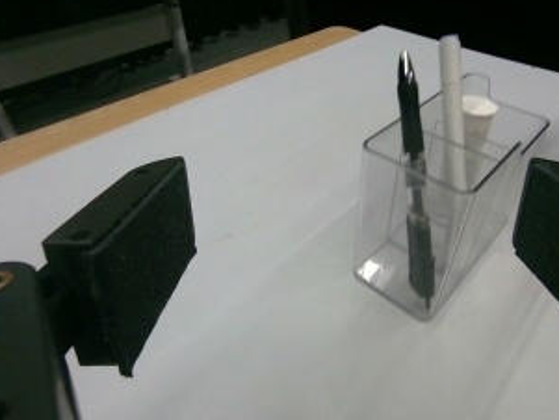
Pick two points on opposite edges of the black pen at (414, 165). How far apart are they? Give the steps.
Actual span ≈ 13.5 cm
Opposite edges: (408, 52), (423, 295)
Span in the image = √((423 − 408)² + (295 − 52)²) = 243 px
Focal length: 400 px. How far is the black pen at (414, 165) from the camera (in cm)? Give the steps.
Distance = focal length × actual span / span in the image = 400 × 13.5 / 243 = 22.2 cm
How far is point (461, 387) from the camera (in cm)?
21.3
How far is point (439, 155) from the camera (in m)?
0.236
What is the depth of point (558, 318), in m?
0.245
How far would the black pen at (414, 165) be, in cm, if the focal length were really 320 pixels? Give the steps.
Distance = focal length × actual span / span in the image = 320 × 13.5 / 243 = 17.8 cm
